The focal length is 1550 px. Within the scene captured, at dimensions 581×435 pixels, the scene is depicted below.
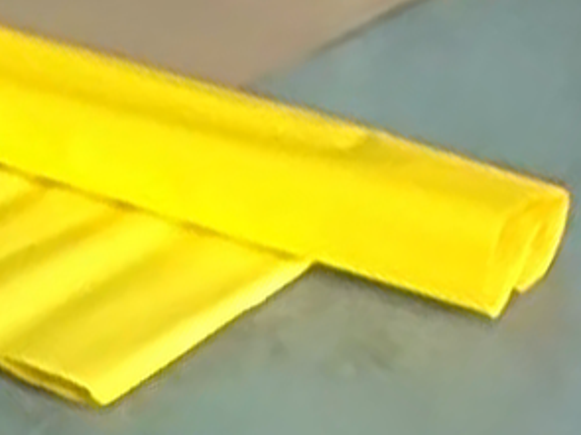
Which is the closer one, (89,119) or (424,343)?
(424,343)

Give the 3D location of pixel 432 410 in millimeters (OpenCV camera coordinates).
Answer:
(83, 113, 906)

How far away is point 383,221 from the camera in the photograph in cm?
102.4

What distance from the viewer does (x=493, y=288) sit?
39.55 inches

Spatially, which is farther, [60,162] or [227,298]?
[60,162]

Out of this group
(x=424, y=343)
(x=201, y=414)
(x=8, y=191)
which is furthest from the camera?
(x=8, y=191)

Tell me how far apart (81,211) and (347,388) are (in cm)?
23.4

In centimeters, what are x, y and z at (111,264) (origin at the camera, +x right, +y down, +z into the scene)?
(-11.2, 2.9, 96.3)

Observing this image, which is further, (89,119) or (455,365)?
(89,119)

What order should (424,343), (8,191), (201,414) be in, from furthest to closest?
(8,191) > (424,343) > (201,414)

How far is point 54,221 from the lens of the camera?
1024 millimetres

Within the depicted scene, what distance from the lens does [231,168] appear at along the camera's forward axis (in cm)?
106.9

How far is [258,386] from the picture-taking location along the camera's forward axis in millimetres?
918

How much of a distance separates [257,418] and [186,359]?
5.8 cm

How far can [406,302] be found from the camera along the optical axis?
1.004 metres

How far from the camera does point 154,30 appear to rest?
1.704 metres

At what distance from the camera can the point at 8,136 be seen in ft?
3.711

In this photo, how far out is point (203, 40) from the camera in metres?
1.663

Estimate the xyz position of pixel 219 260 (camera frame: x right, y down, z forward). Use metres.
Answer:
(-0.045, 0.028, 0.985)

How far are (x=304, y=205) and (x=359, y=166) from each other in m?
0.053

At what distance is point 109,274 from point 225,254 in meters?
0.083

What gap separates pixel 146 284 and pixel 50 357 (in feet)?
0.288

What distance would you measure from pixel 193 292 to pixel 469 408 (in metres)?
0.181
